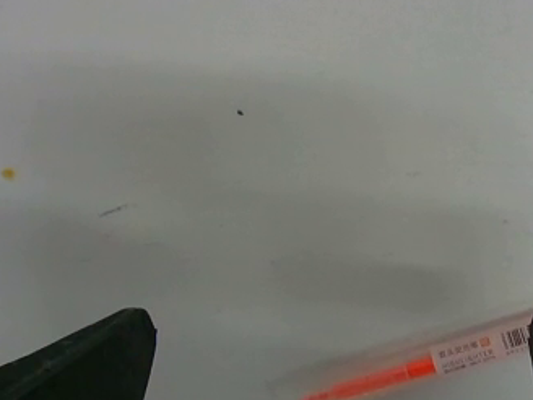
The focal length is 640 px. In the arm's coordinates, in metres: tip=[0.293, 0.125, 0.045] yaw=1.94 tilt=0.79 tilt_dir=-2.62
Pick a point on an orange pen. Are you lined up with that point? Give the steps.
Orange pen: at (368, 376)
Where the gripper would land if it went straight down: (368, 290)
Gap right in the image ~ -0.001 m
Gap up in the image ~ -0.027 m
Image right, in the arm's axes = (cos(yaw), sin(yaw)) = (cos(1.94), sin(1.94)) = (-0.361, 0.933)
Image up, in the arm's axes = (-sin(yaw), cos(yaw)) = (-0.933, -0.361)
Move = gap right * image right + gap up * image up = -0.001 * (-0.361, 0.933) + (-0.027) * (-0.933, -0.361) = (0.026, 0.009) m
Goal = tip + move = (0.293, 0.125) + (0.026, 0.009) = (0.319, 0.134) m
Distance to move = sqrt(0.026**2 + 0.009**2) = 0.028 m
Lined up (within 0.02 m)? 0.028 >= 0.02, so no
